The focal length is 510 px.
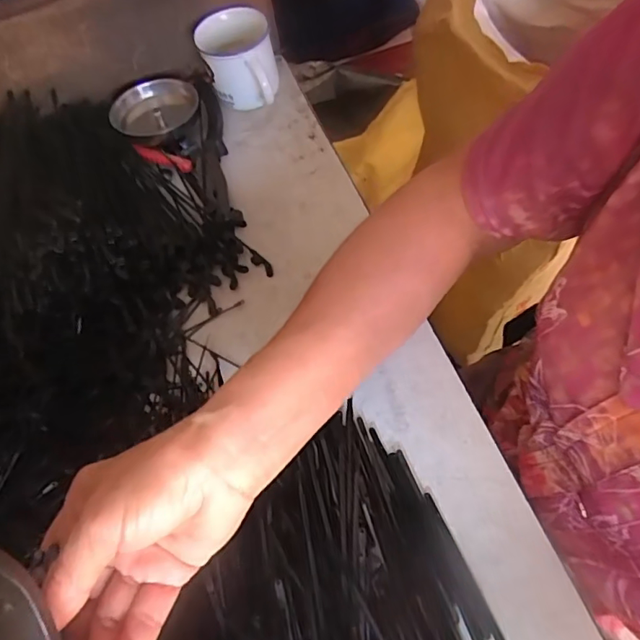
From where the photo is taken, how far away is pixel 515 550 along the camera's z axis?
11.34 inches

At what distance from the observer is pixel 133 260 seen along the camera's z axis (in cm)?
37.3

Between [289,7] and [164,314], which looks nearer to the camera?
[164,314]

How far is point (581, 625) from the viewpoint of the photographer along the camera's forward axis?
0.870 feet

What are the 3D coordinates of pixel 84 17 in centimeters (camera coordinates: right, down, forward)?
(-20.5, -26.4, 42.3)

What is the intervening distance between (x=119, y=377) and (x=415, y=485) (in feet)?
0.650

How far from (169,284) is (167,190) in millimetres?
88

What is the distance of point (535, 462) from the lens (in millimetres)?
334

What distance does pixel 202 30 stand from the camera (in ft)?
1.450

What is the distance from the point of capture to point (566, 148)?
0.241 meters

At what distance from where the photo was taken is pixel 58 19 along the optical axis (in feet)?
1.368

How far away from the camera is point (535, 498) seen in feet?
1.058

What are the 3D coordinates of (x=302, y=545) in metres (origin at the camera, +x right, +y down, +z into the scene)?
(-0.010, 0.121, 0.283)

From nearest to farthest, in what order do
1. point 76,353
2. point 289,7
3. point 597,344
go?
point 597,344 → point 76,353 → point 289,7

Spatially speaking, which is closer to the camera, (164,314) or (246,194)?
(164,314)

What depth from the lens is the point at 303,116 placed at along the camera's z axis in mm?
458

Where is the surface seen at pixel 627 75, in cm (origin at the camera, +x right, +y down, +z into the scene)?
(13.2, -10.5, 21.1)

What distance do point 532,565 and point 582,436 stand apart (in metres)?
0.080

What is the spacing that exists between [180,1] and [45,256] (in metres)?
0.271

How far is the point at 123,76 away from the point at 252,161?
6.36 inches

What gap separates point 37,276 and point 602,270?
34.7 centimetres

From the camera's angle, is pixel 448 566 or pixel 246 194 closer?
pixel 448 566

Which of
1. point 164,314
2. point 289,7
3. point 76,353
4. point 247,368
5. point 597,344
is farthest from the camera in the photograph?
point 289,7
